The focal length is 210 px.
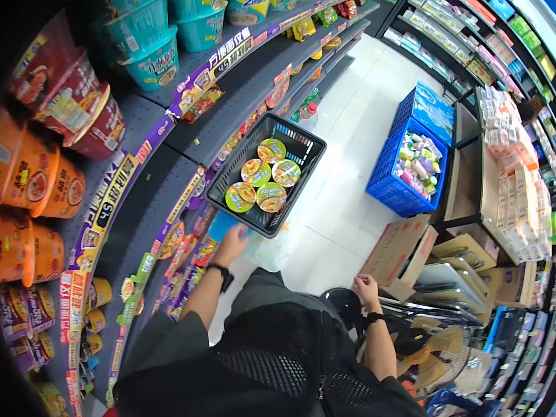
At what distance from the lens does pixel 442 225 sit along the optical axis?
1162 mm

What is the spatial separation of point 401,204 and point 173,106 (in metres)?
1.611

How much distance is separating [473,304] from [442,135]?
143.3 cm

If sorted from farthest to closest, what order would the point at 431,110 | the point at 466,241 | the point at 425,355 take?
1. the point at 431,110
2. the point at 466,241
3. the point at 425,355

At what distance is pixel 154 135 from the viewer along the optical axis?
0.339m

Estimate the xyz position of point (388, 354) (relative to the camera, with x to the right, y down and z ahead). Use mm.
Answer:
(268, 372, 391)

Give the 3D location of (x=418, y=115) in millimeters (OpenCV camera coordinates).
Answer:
(1149, -810, 1389)

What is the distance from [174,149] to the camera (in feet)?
2.064

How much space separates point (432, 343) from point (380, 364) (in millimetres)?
489

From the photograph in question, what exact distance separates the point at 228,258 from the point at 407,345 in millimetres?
678

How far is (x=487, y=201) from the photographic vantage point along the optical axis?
80.3 cm

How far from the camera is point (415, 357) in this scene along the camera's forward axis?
0.465 m

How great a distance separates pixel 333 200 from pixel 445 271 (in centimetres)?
97.4

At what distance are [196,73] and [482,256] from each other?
192.4 cm

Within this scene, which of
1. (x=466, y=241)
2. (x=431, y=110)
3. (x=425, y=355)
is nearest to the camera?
(x=425, y=355)

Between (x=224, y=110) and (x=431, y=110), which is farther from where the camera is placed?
(x=431, y=110)

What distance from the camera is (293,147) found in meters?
1.022

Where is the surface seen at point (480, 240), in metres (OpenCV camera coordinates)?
(1.462, 0.225, 1.009)

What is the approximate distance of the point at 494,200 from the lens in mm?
800

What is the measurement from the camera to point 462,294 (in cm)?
96.5

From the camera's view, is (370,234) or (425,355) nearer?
(425,355)

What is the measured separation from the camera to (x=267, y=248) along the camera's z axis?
101.5 centimetres
